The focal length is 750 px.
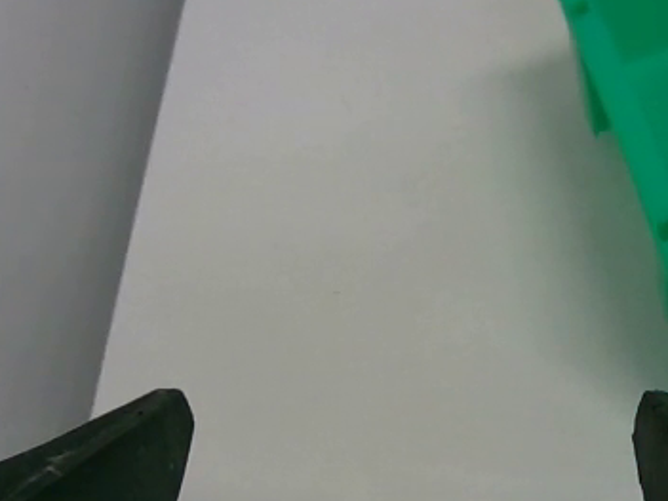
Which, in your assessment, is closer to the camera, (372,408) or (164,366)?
(372,408)

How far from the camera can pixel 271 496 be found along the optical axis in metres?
0.319

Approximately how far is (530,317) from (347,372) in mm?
84

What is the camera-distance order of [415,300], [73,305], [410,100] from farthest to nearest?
[73,305] > [410,100] > [415,300]

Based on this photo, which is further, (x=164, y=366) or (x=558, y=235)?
(x=164, y=366)

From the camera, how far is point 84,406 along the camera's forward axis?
49.8cm

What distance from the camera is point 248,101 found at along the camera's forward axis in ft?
1.375

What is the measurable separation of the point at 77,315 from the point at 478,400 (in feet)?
0.991

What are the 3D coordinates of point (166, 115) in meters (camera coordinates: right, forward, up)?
(-0.092, 0.444, 0.075)

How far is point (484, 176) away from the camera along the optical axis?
1.097ft

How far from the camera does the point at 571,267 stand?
0.978 feet

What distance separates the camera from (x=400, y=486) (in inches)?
11.58

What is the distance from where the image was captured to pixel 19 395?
0.460 meters

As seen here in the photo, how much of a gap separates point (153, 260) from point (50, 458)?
30.2cm

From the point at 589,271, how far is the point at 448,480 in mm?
102

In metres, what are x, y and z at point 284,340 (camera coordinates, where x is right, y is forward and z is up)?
(-0.022, 0.348, -0.042)

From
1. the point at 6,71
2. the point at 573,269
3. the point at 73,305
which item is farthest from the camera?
the point at 73,305

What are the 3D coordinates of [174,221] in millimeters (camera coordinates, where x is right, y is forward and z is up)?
(-83, 409, 14)

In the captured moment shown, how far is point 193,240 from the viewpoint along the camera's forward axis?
0.397m

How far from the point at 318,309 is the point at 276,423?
0.055 metres

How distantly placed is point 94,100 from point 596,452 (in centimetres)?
40.1

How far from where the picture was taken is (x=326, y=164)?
378 millimetres

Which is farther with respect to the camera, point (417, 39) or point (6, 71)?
point (6, 71)
